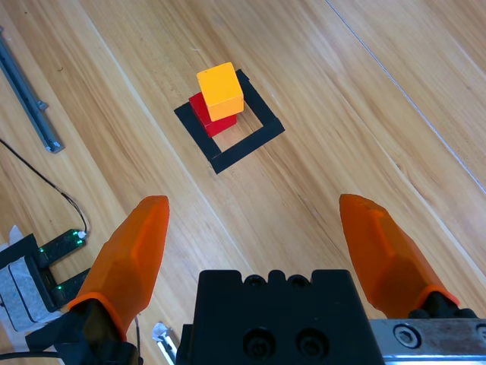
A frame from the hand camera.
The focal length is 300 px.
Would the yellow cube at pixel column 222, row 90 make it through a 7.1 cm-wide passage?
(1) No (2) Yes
2
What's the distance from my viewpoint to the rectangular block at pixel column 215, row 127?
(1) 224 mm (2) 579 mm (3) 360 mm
3
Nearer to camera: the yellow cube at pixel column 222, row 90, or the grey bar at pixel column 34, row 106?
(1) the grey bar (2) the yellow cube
2
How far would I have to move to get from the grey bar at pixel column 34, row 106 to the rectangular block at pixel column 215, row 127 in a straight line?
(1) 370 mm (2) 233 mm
2
